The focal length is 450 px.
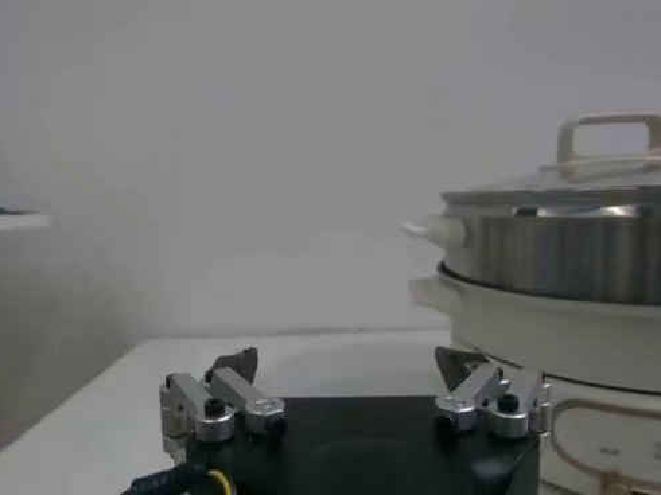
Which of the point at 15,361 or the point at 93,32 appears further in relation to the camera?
the point at 15,361

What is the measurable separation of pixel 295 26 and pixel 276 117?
13.5cm

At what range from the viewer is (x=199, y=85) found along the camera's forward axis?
0.685 meters

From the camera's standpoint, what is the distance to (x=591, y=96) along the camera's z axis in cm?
68.2

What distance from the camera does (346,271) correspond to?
71.9cm

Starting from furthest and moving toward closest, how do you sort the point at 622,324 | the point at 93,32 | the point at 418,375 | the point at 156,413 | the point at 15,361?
1. the point at 15,361
2. the point at 93,32
3. the point at 418,375
4. the point at 156,413
5. the point at 622,324

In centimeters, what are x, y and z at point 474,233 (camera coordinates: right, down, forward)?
(11.5, -1.1, 35.7)

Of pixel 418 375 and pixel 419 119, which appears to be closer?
pixel 418 375

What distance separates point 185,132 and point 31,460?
486mm

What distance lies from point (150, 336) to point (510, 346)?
1.943ft

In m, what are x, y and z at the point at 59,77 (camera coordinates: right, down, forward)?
(-0.425, -0.267, 0.687)

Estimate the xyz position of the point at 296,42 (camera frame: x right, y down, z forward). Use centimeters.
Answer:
(-5.1, -30.7, 66.9)

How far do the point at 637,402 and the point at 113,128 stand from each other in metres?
0.737

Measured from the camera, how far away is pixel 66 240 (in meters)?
0.713

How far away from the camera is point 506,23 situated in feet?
2.181

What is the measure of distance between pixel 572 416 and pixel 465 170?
46.1 centimetres

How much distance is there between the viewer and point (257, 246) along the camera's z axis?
71.5 cm

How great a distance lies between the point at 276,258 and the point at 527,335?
0.458 metres

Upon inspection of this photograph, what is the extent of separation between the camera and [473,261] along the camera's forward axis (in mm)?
363

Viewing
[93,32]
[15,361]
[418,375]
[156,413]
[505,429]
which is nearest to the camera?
[505,429]

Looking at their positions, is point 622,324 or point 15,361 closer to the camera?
point 622,324

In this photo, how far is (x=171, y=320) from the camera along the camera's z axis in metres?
0.728

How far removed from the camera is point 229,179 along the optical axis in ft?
2.306
